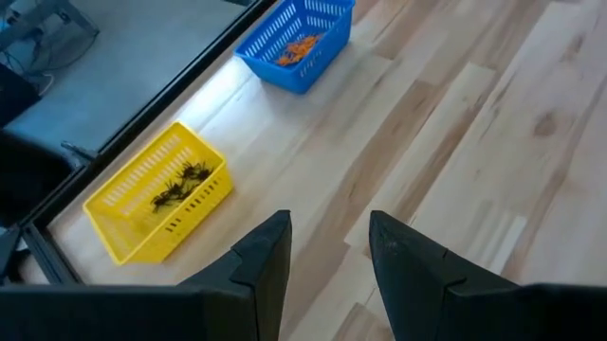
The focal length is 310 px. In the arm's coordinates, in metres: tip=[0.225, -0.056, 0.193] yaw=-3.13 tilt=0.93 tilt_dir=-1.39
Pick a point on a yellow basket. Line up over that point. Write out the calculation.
Yellow basket: pixel (125, 223)
Where the gripper would land: (369, 310)
Offset right in the picture ≈ -0.292 m
Offset up in the picture ≈ 0.112 m
Picture right, in the arm's axes = (cos(yaw), sin(yaw)) = (cos(-3.13), sin(-3.13)) = (-1.000, -0.012)
Picture up, in the arm's axes = (-sin(yaw), cos(yaw)) = (0.012, -1.000)
Move = offset right × picture right + offset up × picture up = -0.292 × (-1.000, -0.012) + 0.112 × (0.012, -1.000) = (0.293, -0.108) m
Goal = tip + move = (0.225, -0.056) + (0.293, -0.108) = (0.518, -0.164) m
Distance to move = √(0.293² + (-0.108)²) = 0.312 m
Lined up to begin with (within 0.02 m)? 0.312 ≥ 0.02, so no
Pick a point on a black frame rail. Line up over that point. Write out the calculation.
Black frame rail: pixel (60, 273)
Where the gripper would land: (369, 310)
Offset right in the picture ≈ -0.361 m
Offset up in the picture ≈ 0.052 m
Picture right, in the arm's axes = (cos(yaw), sin(yaw)) = (cos(-3.13), sin(-3.13)) = (-1.000, -0.012)
Picture up, in the arm's axes = (-sin(yaw), cos(yaw)) = (0.012, -1.000)
Move = offset right × picture right + offset up × picture up = -0.361 × (-1.000, -0.012) + 0.052 × (0.012, -1.000) = (0.362, -0.048) m
Goal = tip + move = (0.225, -0.056) + (0.362, -0.048) = (0.587, -0.104) m
Distance to move = √(0.362² + (-0.048)²) = 0.365 m
Lined up to begin with (within 0.02 m)? 0.365 ≥ 0.02, so no
